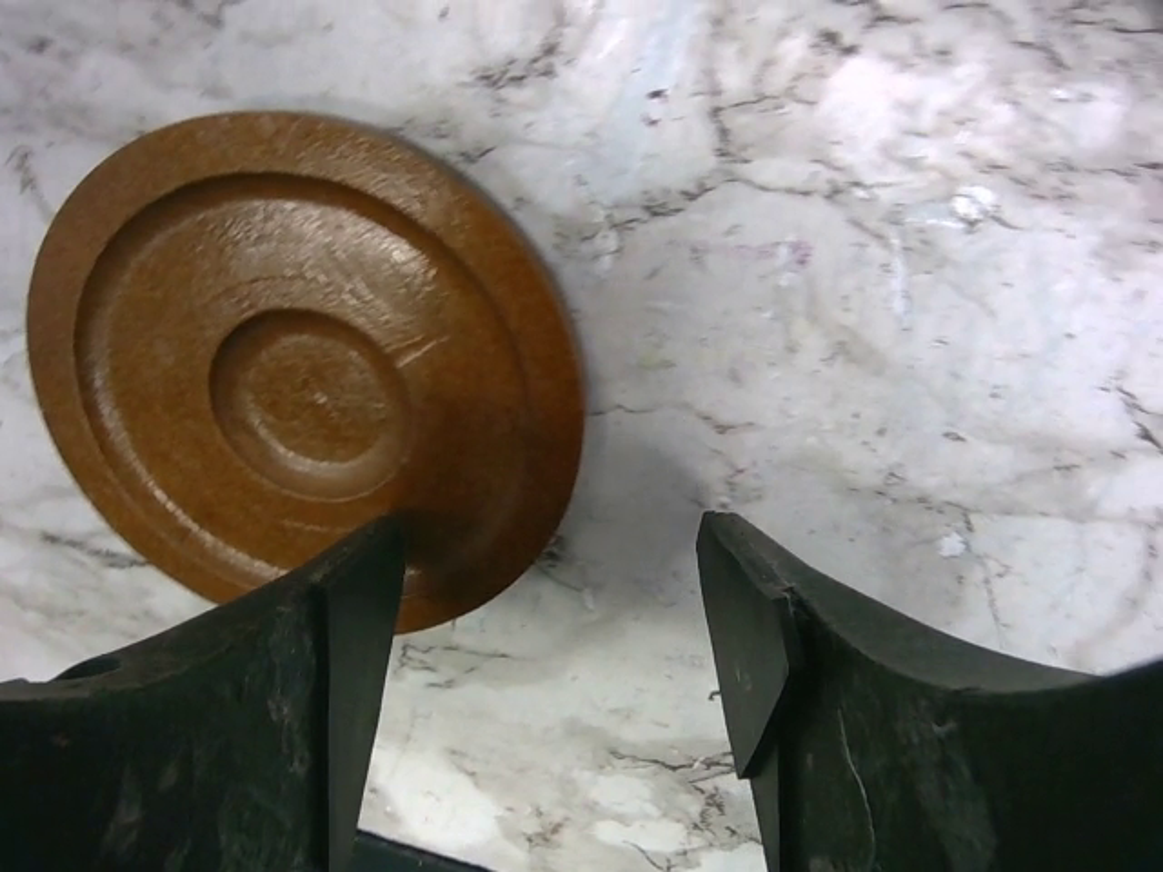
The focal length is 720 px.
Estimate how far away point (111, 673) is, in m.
0.071
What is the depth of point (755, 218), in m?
0.132
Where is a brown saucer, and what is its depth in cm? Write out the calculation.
Pixel: (297, 336)
Endpoints: (27, 317), (583, 412)
Apparent size = √((583 − 27)² + (412 − 317)²) = 564 px
Real size ≈ 10.7 cm
Depth = focal length × real size / apparent size = 720 × 10.7 / 564 = 13.7 cm
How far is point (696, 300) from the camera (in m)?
0.139
